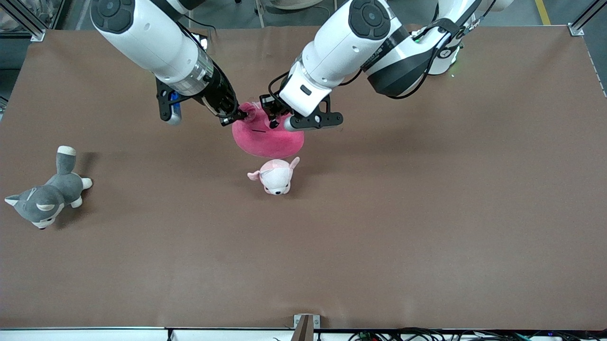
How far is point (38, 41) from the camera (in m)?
1.371
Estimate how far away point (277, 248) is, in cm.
104.5
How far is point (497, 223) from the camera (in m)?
1.059
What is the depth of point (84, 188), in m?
1.118
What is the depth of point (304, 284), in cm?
100.3
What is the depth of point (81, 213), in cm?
109.9
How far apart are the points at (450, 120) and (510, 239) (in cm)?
46.9
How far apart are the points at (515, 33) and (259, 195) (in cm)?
129.2
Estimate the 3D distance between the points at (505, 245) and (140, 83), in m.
1.488
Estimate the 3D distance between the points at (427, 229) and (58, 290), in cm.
122.5
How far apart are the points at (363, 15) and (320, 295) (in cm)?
82.7
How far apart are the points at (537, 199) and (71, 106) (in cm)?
179.4
